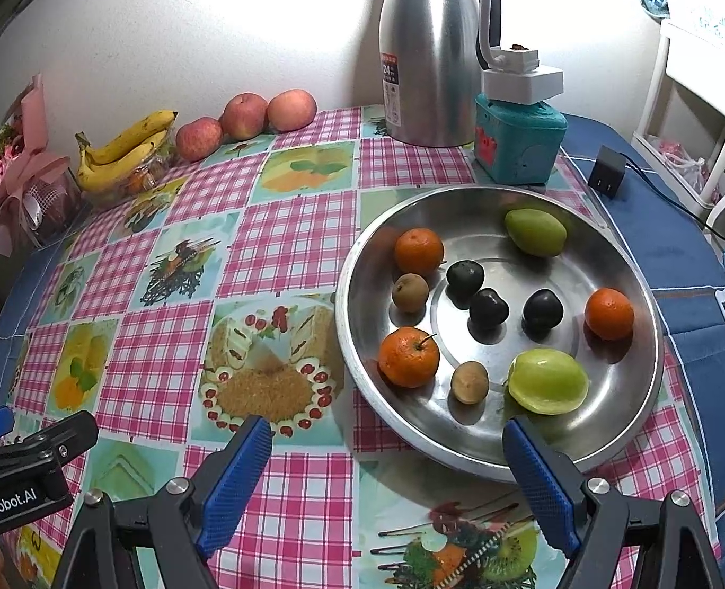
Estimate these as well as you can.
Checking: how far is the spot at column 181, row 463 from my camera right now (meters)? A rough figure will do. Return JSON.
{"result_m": 0.18}
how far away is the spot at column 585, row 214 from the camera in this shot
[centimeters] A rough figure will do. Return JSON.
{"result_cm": 27}
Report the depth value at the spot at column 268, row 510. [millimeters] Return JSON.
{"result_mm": 155}
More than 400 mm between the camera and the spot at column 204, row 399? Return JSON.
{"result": false}
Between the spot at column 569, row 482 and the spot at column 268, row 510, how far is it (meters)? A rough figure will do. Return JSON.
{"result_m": 0.17}
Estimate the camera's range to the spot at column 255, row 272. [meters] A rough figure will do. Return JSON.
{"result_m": 0.27}
